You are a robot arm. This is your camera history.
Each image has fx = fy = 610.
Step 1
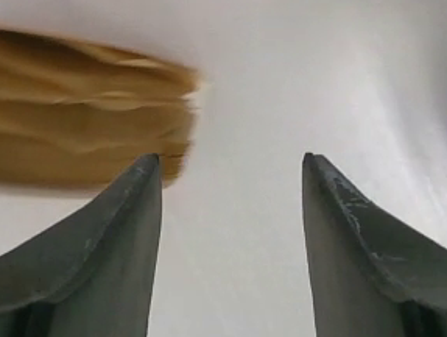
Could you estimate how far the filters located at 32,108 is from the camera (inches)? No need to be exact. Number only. 9
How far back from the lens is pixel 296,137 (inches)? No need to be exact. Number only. 14
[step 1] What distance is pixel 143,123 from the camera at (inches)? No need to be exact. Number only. 11
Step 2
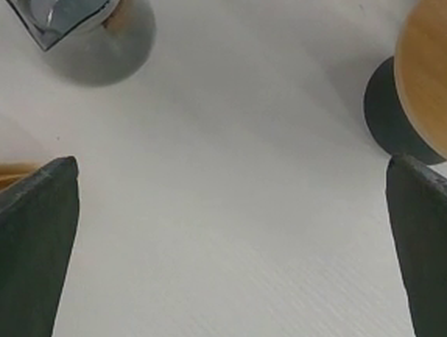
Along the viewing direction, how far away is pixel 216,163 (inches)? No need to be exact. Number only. 18
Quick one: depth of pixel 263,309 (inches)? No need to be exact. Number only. 18
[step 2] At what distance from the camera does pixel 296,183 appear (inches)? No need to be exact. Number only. 18
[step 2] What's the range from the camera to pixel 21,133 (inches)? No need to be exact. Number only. 18
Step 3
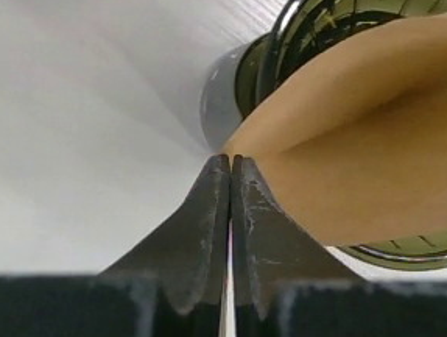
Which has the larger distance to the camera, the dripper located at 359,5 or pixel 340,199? dripper located at 359,5
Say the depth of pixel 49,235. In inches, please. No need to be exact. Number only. 15
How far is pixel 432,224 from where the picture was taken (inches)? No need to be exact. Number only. 6
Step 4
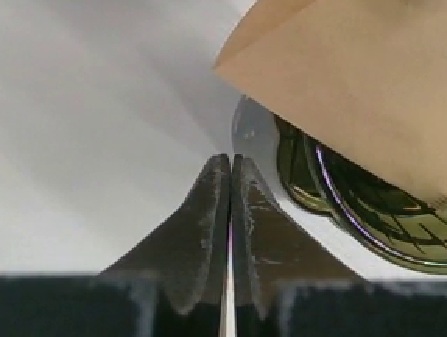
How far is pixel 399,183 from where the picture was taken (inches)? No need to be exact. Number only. 9
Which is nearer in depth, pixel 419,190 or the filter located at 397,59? filter located at 397,59
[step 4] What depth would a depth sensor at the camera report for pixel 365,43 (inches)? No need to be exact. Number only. 8
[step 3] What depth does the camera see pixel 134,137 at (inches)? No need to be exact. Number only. 15
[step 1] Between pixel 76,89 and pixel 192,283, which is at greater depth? pixel 192,283
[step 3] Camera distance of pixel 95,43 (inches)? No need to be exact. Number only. 15
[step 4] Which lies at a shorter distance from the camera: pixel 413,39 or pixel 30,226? pixel 413,39
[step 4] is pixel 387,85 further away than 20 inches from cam No
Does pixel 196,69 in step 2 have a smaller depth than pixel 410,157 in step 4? No
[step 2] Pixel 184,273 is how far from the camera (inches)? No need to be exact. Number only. 18
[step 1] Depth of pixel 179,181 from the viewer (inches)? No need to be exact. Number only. 14
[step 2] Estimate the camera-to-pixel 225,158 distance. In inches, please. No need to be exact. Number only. 18
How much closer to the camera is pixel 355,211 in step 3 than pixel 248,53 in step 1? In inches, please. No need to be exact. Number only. 8
